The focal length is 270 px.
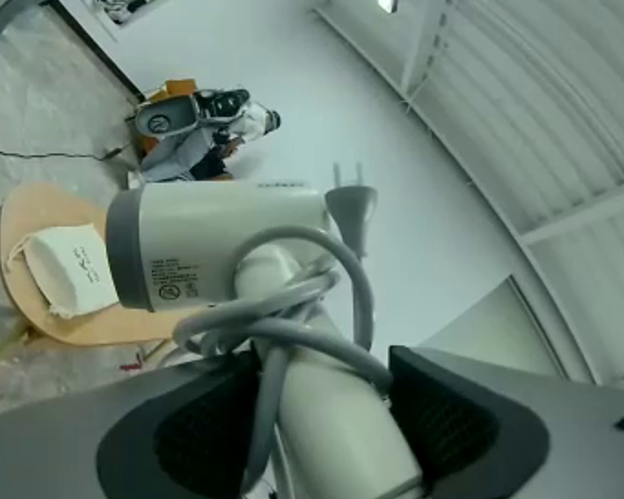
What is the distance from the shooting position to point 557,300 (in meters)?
1.937

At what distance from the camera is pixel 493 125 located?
6.087 ft

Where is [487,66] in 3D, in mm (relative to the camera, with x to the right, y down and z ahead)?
(1285, -1321, 1538)

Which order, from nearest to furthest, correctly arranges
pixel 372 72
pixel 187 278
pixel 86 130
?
pixel 187 278 → pixel 86 130 → pixel 372 72

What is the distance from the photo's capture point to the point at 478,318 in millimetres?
2213

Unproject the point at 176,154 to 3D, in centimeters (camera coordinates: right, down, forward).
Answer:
(-100.9, -68.9, 186.0)

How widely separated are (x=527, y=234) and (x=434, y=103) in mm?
1526

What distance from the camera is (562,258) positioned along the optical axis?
187.3 centimetres

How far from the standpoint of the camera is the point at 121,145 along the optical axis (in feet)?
6.591

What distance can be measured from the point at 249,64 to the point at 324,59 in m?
0.891

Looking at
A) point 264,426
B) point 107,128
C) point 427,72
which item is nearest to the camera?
point 264,426

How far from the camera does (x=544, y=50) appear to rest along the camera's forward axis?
1059 millimetres

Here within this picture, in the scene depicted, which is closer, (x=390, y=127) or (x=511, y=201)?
(x=511, y=201)

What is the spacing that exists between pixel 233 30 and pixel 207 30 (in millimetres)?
312

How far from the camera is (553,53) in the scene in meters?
1.022

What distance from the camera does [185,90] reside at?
2.636 metres

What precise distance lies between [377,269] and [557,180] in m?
1.592

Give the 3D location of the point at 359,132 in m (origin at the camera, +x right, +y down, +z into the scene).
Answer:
(0.465, -1.151, 2.533)

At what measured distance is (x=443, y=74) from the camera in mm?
1991

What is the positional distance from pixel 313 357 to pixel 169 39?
11.801 feet

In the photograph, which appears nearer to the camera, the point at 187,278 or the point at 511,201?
the point at 187,278

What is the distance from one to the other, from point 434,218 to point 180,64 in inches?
129.69

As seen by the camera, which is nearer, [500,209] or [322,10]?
[500,209]
